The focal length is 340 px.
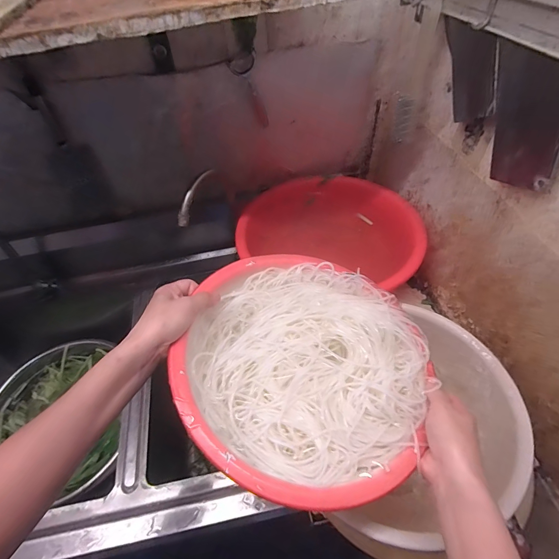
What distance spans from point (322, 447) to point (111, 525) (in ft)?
1.30

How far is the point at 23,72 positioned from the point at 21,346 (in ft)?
2.13

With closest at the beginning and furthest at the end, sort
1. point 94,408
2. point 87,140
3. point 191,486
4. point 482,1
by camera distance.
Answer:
point 94,408 < point 482,1 < point 191,486 < point 87,140

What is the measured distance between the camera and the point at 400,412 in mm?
373

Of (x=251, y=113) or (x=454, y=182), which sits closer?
(x=454, y=182)

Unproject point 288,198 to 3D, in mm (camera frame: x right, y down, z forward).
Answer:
(21, -194, 804)

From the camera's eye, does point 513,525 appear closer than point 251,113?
Yes

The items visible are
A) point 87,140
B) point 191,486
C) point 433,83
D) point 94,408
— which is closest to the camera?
point 94,408

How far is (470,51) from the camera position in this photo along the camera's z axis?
45.2 cm

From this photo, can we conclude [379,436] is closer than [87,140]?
Yes

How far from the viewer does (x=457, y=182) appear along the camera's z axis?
1.906 ft

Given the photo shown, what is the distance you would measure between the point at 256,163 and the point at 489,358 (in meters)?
0.59

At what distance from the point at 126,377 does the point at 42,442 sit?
85 mm

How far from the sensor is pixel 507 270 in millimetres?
508

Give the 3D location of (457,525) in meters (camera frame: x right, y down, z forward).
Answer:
(0.151, 0.209, 0.289)

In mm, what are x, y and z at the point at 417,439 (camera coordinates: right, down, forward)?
(142, 166, 351)

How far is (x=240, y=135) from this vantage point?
0.71 meters

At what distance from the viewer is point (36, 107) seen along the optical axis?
0.59 meters

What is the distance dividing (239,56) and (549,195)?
53.3cm

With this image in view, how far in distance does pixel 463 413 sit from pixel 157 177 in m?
0.71

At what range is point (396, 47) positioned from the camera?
65.6 cm

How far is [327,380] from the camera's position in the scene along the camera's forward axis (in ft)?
1.28

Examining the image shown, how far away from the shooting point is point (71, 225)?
0.78 metres
